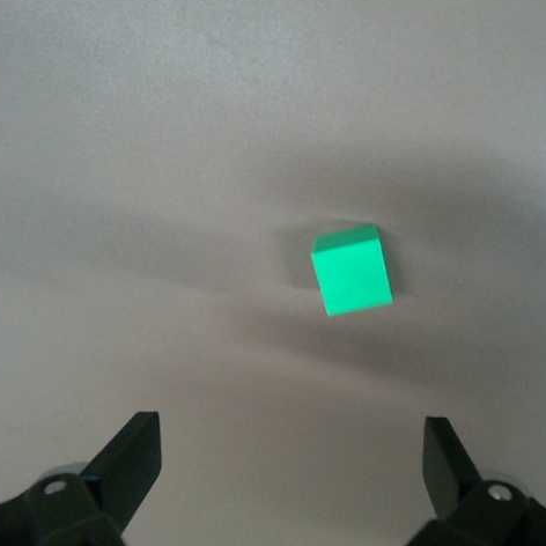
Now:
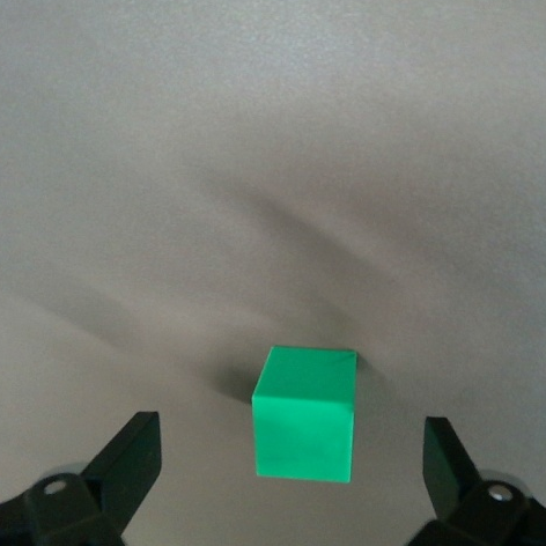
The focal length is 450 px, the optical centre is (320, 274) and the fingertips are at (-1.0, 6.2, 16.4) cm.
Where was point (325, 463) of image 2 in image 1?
[372, 290]
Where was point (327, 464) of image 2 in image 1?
[373, 290]
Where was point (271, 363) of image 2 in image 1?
[318, 240]
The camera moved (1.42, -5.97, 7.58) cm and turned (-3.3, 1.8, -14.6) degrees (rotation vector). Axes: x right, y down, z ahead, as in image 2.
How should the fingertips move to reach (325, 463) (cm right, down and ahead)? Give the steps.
In image 1: (372, 290)
Lens distortion: small
Corrected for the turn = (372, 290) rotated by (3.3, -1.8, 14.6) degrees = (355, 275)
Disparity in y = 275 - 463 = -188 px
Pixels from centre = 275 - 274 = 1 px
Depth = (focal length * move down - pixels from centre * move ahead) / disparity = (450 * (-5.97) - 1 * 7.58) / (-188) = (-2686.5 - 7.58) / (-188) = -2694.08 / (-188) = 14.3 cm
Right of the camera = (x - centre x) * depth / focal length = (325 - 320) * 14.3 / 450 = 0.2 cm
Down from the camera = (y - centre y) * depth / focal length = (463 - 274) * 14.3 / 450 = 6.0 cm
From the fingertips = (right, down, depth) - fingertips = (0.2, 6.0, 14.3) - (-1.0, 6.2, 16.4) = (1.2, -0.2, -2.1) cm
If I closed now, would that point be between the fingertips? yes
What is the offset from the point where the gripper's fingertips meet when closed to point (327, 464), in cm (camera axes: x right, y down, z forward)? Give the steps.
In image 1: (373, 290)
Lens distortion: small
Corrected for the turn = (373, 290) rotated by (3.3, -1.8, 14.6) degrees = (356, 275)
Disparity in y = 275 - 464 = -189 px
Pixels from centre = 275 - 274 = 1 px
Depth = (focal length * move down - pixels from centre * move ahead) / disparity = (450 * (-5.97) - 1 * 7.58) / (-189) = (-2686.5 - 7.58) / (-189) = -2694.08 / (-189) = 14.3 cm
Right of the camera = (x - centre x) * depth / focal length = (327 - 320) * 14.3 / 450 = 0.2 cm
Down from the camera = (y - centre y) * depth / focal length = (464 - 274) * 14.3 / 450 = 6.0 cm
From the fingertips = (right, down, depth) - fingertips = (0.2, 6.0, 14.3) - (-1.0, 6.2, 16.4) = (1.2, -0.2, -2.1) cm
If I closed now, would that point be between the fingertips? yes
